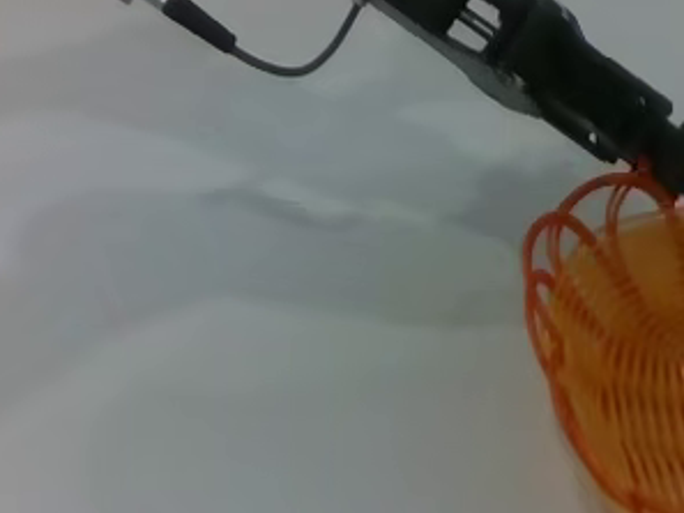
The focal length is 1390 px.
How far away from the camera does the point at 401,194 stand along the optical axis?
0.521 metres

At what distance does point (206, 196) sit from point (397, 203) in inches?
2.87

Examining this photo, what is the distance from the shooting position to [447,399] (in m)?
0.414

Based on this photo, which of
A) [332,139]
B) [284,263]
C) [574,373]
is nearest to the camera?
[574,373]

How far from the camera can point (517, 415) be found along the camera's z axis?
15.97 inches

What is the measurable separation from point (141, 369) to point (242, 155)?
143 millimetres

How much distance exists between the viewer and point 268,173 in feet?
1.779

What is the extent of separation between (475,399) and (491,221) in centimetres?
10.4

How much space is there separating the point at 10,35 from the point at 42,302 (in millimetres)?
242

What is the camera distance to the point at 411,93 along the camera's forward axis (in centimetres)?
59.6

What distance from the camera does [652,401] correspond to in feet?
1.301

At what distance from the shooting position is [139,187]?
0.540 metres

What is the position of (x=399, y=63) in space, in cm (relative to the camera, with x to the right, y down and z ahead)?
(2.6, -8.6, 62.2)

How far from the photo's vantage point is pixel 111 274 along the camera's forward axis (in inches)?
19.19

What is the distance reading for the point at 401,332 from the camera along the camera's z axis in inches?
17.53

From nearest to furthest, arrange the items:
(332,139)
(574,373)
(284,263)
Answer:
(574,373) → (284,263) → (332,139)

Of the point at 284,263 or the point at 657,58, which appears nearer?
the point at 284,263

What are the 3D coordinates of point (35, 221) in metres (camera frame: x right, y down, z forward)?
(-0.113, -0.013, 0.523)

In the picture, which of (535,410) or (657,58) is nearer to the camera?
(535,410)

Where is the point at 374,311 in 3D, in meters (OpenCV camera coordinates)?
(0.011, 0.018, 0.457)

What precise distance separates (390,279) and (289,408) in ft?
0.247

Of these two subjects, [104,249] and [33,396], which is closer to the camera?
[33,396]

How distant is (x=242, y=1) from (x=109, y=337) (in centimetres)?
28.7
